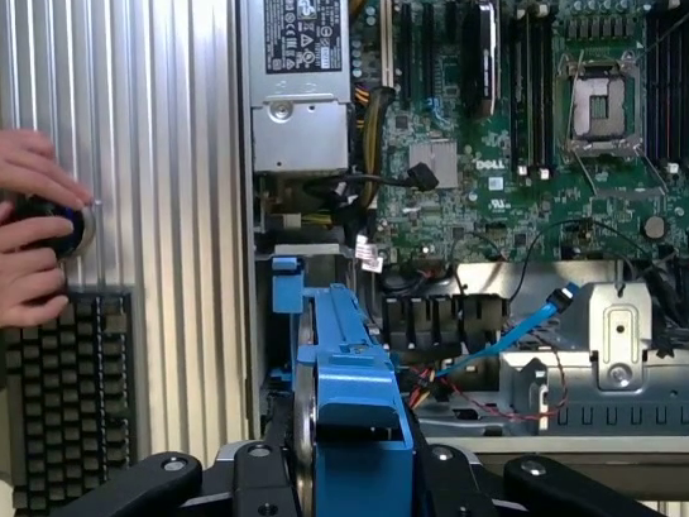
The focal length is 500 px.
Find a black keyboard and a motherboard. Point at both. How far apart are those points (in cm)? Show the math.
Black keyboard: at (68, 368), depth ≈ 48.7 cm
Motherboard: at (544, 75), depth ≈ 45.8 cm
Difference in the image plane ≈ 53.4 cm
Depth difference = 48.7 - 45.8 = 2.9 cm
Distance = √(difference in the image plane² + depth difference²) = √(53.4² + 2.9²) = 53.5 cm
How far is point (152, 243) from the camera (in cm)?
51.3
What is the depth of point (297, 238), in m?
0.415
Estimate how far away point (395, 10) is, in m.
0.466
